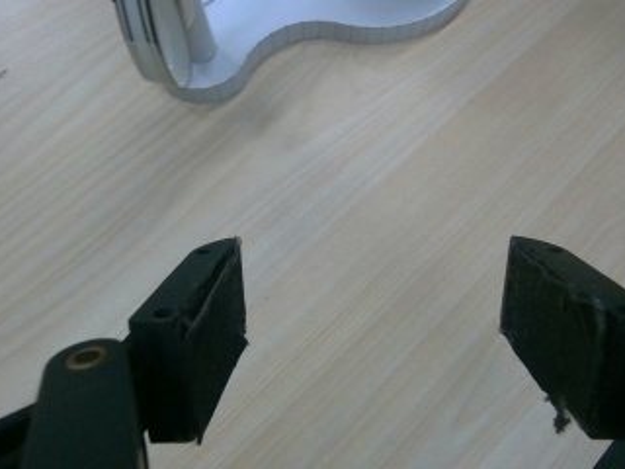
- nearer the camera, the point at column 608, row 372 or the point at column 252, row 161: The point at column 608, row 372
- the point at column 288, row 417 or the point at column 436, row 120 in front: The point at column 288, row 417
- the point at column 561, row 112 distance from viewpoint: 26.4 centimetres
- the point at column 450, row 157 depth value: 25.4 centimetres
- the point at column 612, row 229 distance to camera: 24.4 centimetres
